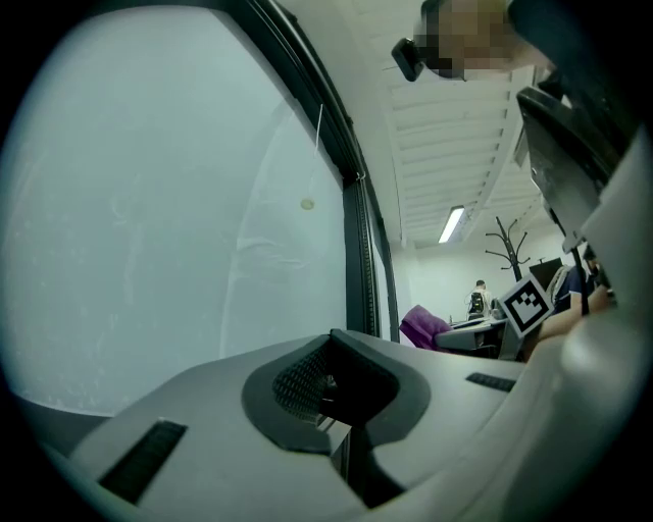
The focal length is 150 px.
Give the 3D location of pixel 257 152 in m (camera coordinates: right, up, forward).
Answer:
(-0.119, 0.184, 0.217)

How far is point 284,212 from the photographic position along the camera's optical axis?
0.267 m

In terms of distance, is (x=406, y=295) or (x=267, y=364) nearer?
(x=267, y=364)

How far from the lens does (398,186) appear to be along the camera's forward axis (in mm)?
1518

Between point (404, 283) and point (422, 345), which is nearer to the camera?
point (422, 345)

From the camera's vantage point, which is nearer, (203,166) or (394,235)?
(203,166)

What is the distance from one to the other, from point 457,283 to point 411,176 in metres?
1.999

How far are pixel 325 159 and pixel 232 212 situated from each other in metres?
0.483

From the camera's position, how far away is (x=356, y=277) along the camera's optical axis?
1.625ft

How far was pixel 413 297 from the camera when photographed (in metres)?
2.391

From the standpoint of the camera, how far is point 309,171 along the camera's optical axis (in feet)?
1.245

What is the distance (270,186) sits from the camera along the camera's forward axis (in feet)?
0.791

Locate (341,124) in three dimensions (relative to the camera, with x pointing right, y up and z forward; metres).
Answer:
(0.047, 0.471, 0.432)

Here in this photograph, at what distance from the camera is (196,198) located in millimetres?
129

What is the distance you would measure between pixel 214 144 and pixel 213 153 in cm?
1.6

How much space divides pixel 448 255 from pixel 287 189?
3.107 meters

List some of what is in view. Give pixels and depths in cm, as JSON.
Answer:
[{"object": "ceiling lamp", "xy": [451, 224], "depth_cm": 200.7}]

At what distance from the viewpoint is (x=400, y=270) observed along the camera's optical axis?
242.1cm
